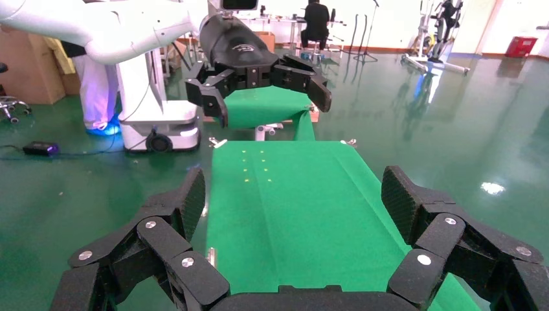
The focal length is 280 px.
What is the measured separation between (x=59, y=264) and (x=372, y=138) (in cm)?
222.9

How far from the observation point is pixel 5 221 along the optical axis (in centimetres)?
137.7

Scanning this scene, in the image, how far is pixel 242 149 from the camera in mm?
1071

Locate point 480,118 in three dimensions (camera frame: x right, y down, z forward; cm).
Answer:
(207.6, -41.0, 284.2)

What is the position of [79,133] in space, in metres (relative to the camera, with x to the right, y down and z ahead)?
(-1.504, -0.195, 2.144)

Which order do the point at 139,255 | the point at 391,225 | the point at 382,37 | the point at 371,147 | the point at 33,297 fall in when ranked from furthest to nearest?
the point at 382,37 → the point at 371,147 → the point at 33,297 → the point at 391,225 → the point at 139,255

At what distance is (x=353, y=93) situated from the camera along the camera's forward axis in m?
3.338

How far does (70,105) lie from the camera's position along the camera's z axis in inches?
101.30

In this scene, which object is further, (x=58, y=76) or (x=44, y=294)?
(x=58, y=76)

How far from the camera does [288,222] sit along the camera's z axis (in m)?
0.755

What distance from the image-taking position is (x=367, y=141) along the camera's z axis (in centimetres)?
239.2

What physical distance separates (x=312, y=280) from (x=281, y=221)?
0.191m

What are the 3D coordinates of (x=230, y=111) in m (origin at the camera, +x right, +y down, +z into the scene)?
(-0.237, -0.241, 1.453)

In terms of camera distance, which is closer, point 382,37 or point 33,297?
point 33,297

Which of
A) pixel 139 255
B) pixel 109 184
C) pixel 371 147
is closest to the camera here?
pixel 139 255

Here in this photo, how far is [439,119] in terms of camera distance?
2.794m

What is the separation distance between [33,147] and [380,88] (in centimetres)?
343.7

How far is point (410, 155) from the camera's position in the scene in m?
2.223

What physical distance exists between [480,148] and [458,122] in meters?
0.491

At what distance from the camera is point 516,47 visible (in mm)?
5101

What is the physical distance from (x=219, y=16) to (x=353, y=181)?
2.293 feet

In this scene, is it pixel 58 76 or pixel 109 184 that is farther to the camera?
pixel 58 76

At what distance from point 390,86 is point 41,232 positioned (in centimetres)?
364.0
